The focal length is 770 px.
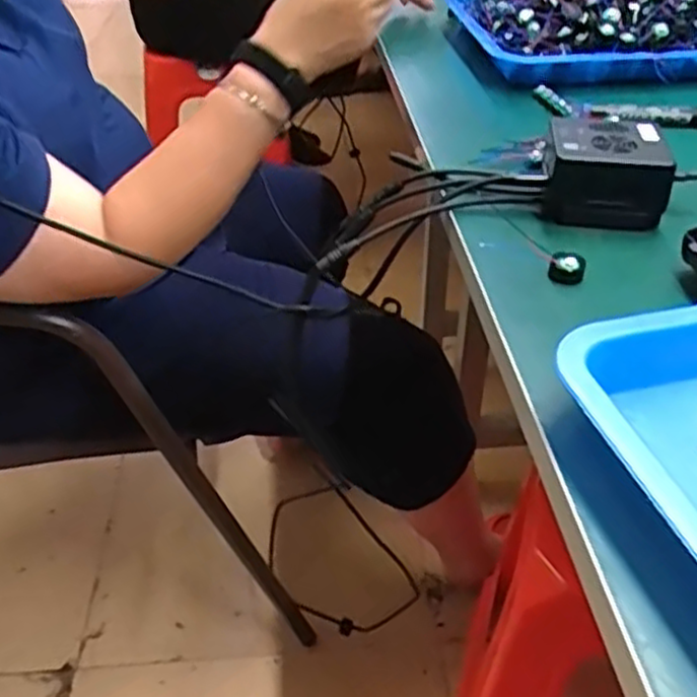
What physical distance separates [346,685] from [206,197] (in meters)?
0.740

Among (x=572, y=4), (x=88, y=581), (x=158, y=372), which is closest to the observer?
(x=572, y=4)

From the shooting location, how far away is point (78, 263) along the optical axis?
2.078 ft

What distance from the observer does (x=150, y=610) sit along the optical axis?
3.940 feet

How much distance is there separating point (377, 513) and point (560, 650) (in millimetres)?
534

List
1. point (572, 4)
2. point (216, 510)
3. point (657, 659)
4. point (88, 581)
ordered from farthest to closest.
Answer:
point (88, 581)
point (216, 510)
point (572, 4)
point (657, 659)

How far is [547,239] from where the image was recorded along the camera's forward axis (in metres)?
0.515

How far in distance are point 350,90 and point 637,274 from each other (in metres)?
1.756

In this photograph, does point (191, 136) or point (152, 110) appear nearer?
point (191, 136)

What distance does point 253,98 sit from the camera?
63.2cm

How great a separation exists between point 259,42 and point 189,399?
1.300 ft

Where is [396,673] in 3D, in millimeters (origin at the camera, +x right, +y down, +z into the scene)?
(67, 453, 1072)

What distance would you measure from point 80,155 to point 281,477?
0.845 metres

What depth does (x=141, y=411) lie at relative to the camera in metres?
0.851

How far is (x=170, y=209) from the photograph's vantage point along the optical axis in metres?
0.667

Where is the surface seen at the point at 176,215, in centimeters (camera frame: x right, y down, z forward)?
(-15.1, -11.6, 67.6)

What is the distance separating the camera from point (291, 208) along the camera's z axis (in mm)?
1284

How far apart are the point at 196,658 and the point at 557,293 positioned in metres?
0.872

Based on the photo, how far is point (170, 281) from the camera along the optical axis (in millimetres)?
772

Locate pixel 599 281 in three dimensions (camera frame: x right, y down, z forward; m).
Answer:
(0.155, -0.041, 0.476)

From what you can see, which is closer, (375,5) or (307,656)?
(375,5)

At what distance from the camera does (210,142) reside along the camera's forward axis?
2.108 ft

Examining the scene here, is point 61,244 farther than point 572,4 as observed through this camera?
No
